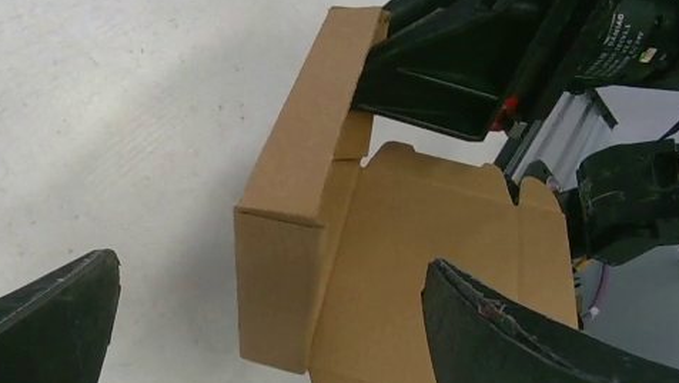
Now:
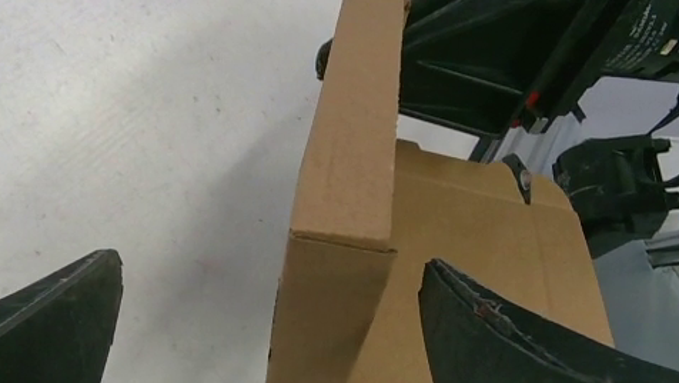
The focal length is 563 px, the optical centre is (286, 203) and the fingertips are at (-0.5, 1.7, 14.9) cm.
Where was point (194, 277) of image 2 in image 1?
[217, 276]
